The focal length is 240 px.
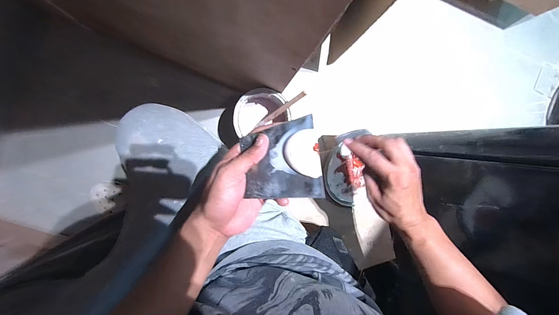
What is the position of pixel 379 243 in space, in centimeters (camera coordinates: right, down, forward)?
(24.7, 21.3, 59.7)

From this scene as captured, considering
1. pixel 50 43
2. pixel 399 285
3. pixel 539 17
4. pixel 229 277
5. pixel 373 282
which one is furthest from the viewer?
pixel 539 17

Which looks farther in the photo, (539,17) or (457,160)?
(539,17)

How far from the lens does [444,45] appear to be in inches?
40.20

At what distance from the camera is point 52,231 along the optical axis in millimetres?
760

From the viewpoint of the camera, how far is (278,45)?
1.286 feet

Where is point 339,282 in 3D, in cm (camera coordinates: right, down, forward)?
(9.1, 18.9, 36.5)

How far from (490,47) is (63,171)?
168.7cm

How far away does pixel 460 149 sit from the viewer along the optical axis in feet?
1.77

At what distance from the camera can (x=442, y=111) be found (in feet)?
3.74

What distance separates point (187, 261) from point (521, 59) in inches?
58.00

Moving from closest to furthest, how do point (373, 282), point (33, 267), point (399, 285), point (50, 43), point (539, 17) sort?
point (33, 267), point (399, 285), point (373, 282), point (50, 43), point (539, 17)

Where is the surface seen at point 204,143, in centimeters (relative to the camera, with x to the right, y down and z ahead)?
(-12.4, -2.3, 40.0)

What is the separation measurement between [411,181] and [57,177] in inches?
39.76

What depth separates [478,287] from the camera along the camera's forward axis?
314 millimetres

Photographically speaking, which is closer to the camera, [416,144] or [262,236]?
[262,236]

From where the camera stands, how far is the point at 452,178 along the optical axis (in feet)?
1.73

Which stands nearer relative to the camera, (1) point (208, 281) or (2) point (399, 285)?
(1) point (208, 281)

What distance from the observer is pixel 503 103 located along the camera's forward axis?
1085 mm

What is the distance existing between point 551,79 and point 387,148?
128.9cm

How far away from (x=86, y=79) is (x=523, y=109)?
1789mm

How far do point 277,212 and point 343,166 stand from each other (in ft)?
0.73

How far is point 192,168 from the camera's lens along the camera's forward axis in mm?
373
